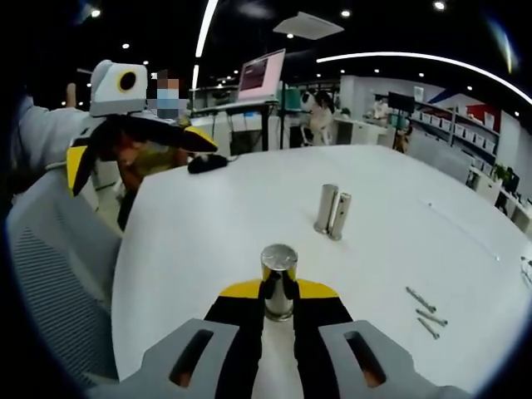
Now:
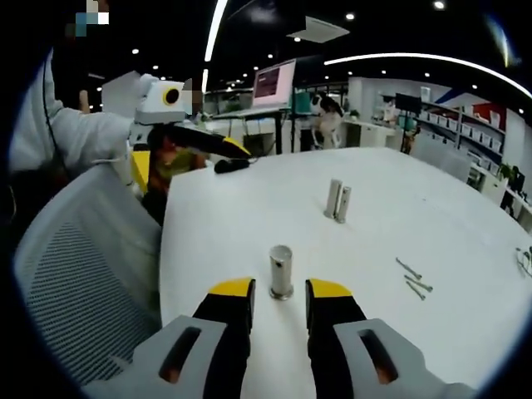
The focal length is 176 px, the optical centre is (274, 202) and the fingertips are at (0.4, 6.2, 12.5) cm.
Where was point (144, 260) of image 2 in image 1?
[97, 276]
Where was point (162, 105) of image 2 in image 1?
[116, 93]
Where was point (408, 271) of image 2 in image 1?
[421, 304]
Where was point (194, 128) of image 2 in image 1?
[153, 118]
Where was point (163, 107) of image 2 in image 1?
[117, 95]
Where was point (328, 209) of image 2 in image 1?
[320, 222]
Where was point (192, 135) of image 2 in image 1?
[151, 127]
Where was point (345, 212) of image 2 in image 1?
[341, 226]
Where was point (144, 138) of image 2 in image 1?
[89, 132]
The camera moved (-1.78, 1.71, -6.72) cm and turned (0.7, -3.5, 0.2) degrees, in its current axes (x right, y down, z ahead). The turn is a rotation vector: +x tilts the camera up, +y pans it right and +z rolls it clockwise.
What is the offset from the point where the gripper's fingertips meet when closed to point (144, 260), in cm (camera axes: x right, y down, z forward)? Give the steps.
Same point in image 1: (97, 276)
Lens distortion: too large to triangulate
Depth by eye ~ 19.2 cm
Right of the camera ~ -18.6 cm
Down from the camera ~ 8.3 cm
Offset = (right, down, depth) - fingertips = (-18.6, 8.3, 19.2) - (0.4, 6.2, 12.5) = (-19.0, 2.1, 6.7) cm
Between the fingers? no
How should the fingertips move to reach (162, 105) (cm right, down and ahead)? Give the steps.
Same point in image 1: (116, 93)
Lens distortion: too large to triangulate
Depth by eye ~ 17.4 cm
Right of the camera ~ -14.9 cm
Down from the camera ~ -12.9 cm
Offset = (right, down, depth) - fingertips = (-14.9, -12.9, 17.4) - (0.4, 6.2, 12.5) = (-15.3, -19.1, 4.9) cm
Between the fingers? no
